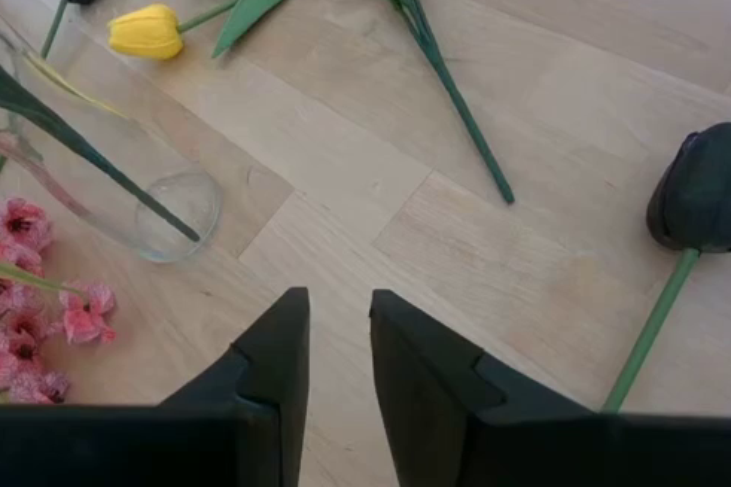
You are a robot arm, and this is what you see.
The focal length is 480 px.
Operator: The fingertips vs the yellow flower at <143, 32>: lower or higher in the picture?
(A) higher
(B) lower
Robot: (B) lower
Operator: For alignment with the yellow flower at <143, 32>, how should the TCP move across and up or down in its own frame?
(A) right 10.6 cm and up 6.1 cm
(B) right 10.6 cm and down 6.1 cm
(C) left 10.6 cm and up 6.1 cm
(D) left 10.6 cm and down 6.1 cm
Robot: (C) left 10.6 cm and up 6.1 cm
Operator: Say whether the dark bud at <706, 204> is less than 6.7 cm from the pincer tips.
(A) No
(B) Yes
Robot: (A) No
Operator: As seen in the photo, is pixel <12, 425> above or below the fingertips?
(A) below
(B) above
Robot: (A) below
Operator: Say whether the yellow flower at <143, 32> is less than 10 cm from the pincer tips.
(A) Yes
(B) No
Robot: (B) No
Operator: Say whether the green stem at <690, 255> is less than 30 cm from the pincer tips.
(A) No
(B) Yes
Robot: (B) Yes
